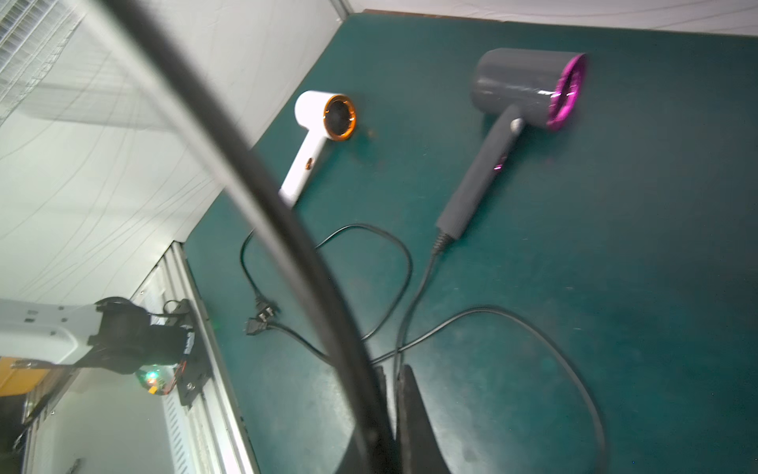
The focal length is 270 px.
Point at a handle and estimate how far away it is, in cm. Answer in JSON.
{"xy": [462, 206], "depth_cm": 33.0}
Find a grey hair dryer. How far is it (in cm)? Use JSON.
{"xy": [527, 83], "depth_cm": 31.5}
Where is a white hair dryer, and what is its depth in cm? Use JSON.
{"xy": [325, 111], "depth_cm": 47.9}
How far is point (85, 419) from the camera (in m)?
0.584
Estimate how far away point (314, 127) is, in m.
0.504
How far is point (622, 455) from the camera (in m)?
0.216
